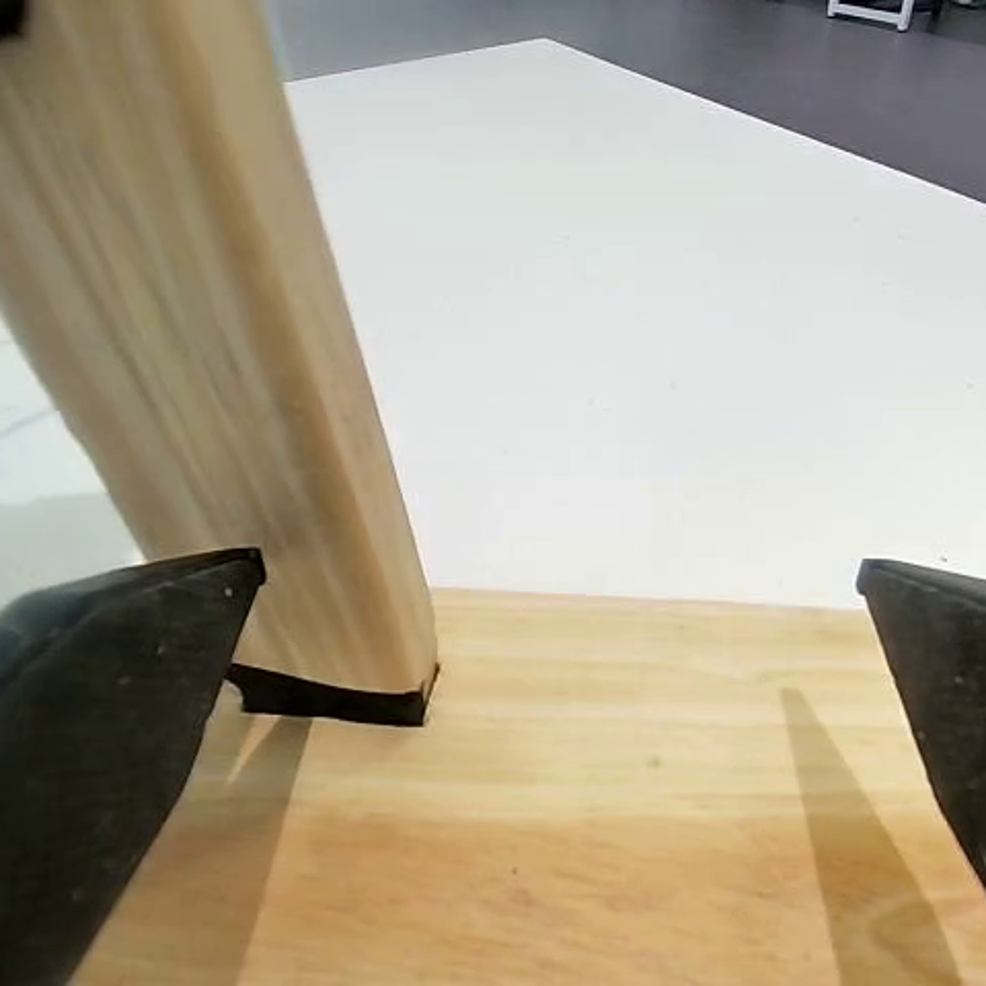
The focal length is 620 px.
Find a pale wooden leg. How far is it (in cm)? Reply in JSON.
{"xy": [109, 159], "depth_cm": 6.9}
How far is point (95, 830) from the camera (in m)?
0.07
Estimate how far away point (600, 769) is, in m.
0.12
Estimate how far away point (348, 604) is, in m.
0.11
